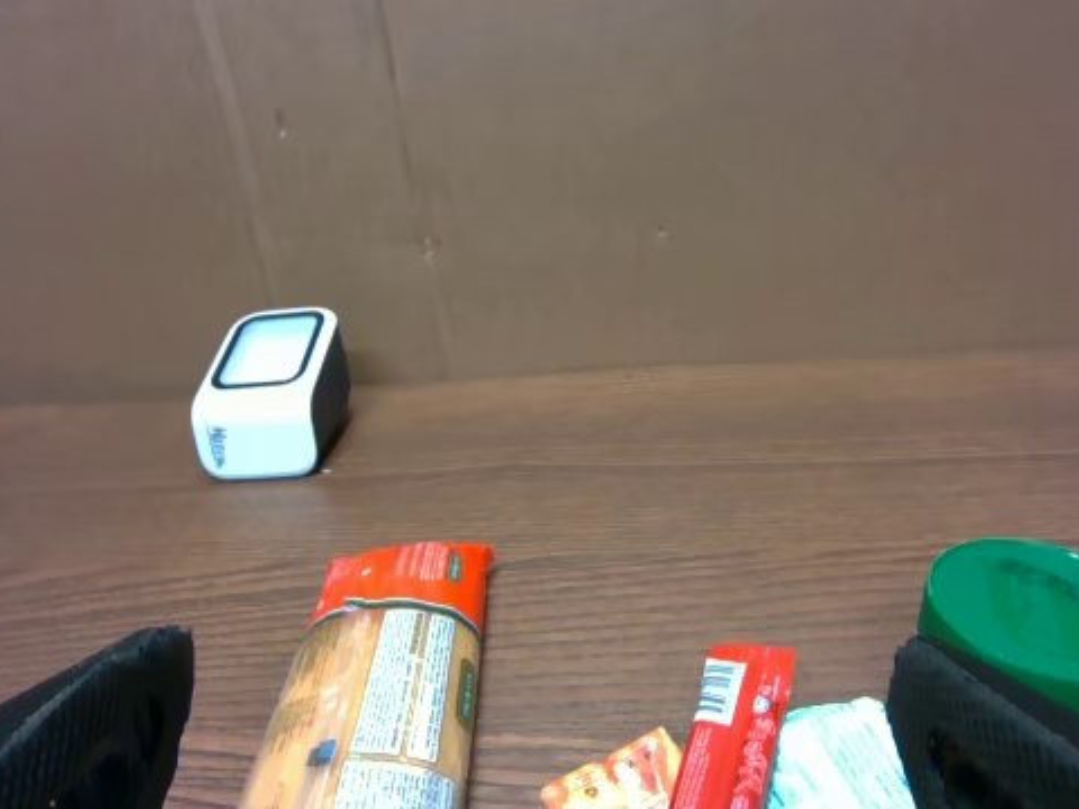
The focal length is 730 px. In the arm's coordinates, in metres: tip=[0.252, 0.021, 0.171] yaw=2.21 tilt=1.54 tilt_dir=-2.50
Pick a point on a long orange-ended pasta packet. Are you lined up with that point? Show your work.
Long orange-ended pasta packet: at (374, 720)
Going straight down, the gripper lands: below the picture
Gap right in the picture ≈ -0.082 m
Gap up in the picture ≈ 0.123 m
Picture right, in the arm's axes = (cos(yaw), sin(yaw)) = (cos(2.21), sin(2.21)) = (-0.597, 0.803)
Picture up, in the arm's axes = (-sin(yaw), cos(yaw)) = (-0.803, -0.597)
Move = gap right × picture right + gap up × picture up = -0.082 × (-0.597, 0.803) + 0.123 × (-0.803, -0.597) = (-0.050, -0.139) m
Target = tip + move = (0.252, 0.021) + (-0.050, -0.139) = (0.202, -0.118) m
Length of the move = √((-0.050)² + (-0.139)²) = 0.148 m
Lined up (within 0.02 m)? 0.148 ≥ 0.02, so no
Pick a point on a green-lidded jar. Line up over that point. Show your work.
Green-lidded jar: at (1028, 603)
Going straight down, the gripper lands: below the picture
Gap right in the picture ≈ 0.143 m
Gap up in the picture ≈ 0.108 m
Picture right, in the arm's axes = (cos(yaw), sin(yaw)) = (cos(2.21), sin(2.21)) = (-0.597, 0.803)
Picture up, in the arm's axes = (-sin(yaw), cos(yaw)) = (-0.803, -0.597)
Move = gap right × picture right + gap up × picture up = 0.143 × (-0.597, 0.803) + 0.108 × (-0.803, -0.597) = (-0.172, 0.050) m
Target = tip + move = (0.252, 0.021) + (-0.172, 0.050) = (0.080, 0.071) m
Length of the move = √((-0.172)² + 0.050²) = 0.179 m
Lined up to begin with (within 0.02 m)? 0.179 ≥ 0.02, so no
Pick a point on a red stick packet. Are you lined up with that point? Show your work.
Red stick packet: at (747, 675)
Going straight down, the gripper lands: below the picture
Gap right in the picture ≈ 0.060 m
Gap up in the picture ≈ 0.131 m
Picture right, in the arm's axes = (cos(yaw), sin(yaw)) = (cos(2.21), sin(2.21)) = (-0.597, 0.803)
Picture up, in the arm's axes = (-sin(yaw), cos(yaw)) = (-0.803, -0.597)
Move = gap right × picture right + gap up × picture up = 0.060 × (-0.597, 0.803) + 0.131 × (-0.803, -0.597) = (-0.141, -0.030) m
Target = tip + move = (0.252, 0.021) + (-0.141, -0.030) = (0.111, -0.009) m
Length of the move = √((-0.141)² + (-0.030)²) = 0.144 m
Lined up (within 0.02 m)? 0.144 ≥ 0.02, so no
